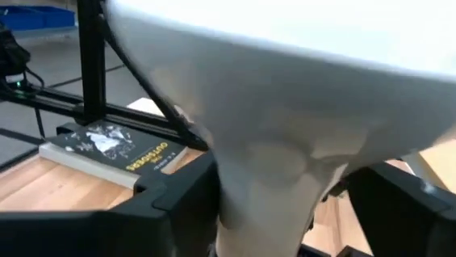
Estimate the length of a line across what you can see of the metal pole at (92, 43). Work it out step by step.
Physical size ≈ 4.3 cm
Edge pixels: (80, 44), (103, 43)
Size in the image = √((103 − 80)² + (44 − 43)²) = 23 px
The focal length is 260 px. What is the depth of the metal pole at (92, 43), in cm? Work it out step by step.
Depth = focal length × physical size / size in the image = 260 × 4.3 / 23 = 48.6 cm
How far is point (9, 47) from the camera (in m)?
0.568
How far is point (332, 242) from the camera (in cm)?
39.9
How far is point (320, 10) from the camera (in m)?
0.052
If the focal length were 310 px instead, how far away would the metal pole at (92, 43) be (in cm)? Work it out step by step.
Depth = focal length × physical size / size in the image = 310 × 4.3 / 23 = 58.0 cm
